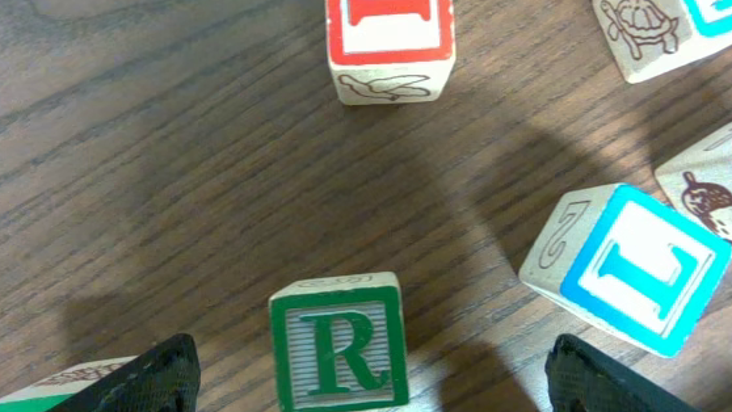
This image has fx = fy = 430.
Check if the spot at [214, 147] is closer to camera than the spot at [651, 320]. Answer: no
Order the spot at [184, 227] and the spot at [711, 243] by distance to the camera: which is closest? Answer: spot at [711, 243]
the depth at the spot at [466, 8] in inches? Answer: 5.1
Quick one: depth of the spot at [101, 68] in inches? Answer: 5.2
